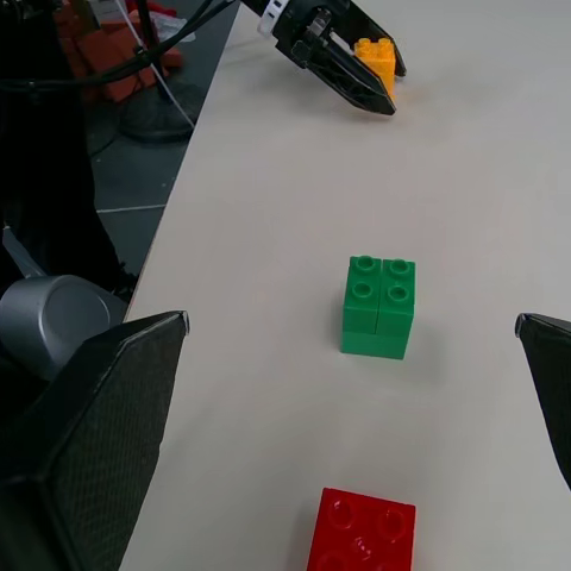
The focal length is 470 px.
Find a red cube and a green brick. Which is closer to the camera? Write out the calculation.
Red cube: at (363, 532), depth ~ 14.2 cm
Green brick: at (363, 278), depth ~ 20.5 cm
Comparison: 14.2 < 20.5
Closer to the camera: red cube
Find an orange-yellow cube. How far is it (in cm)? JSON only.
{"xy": [376, 54], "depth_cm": 35.3}
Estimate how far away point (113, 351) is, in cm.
7.1
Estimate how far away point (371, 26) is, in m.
0.37
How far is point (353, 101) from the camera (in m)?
0.34
